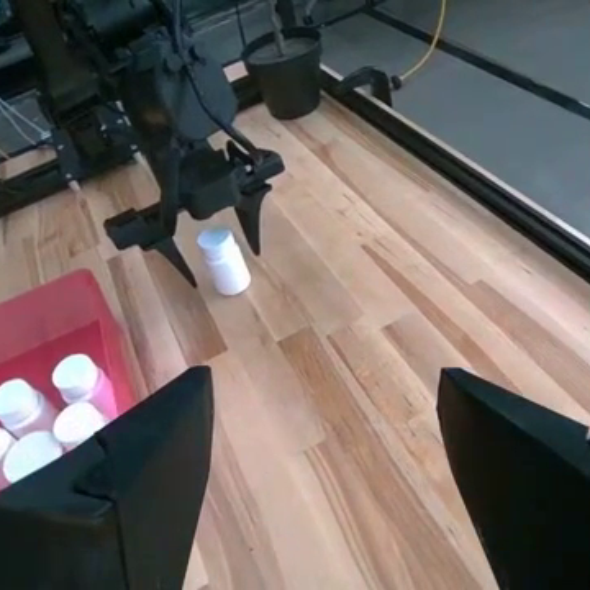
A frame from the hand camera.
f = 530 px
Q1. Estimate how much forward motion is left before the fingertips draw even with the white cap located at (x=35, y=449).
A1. 24.6 centimeters

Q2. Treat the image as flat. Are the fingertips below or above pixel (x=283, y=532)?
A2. above

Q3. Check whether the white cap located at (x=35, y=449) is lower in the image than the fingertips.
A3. yes

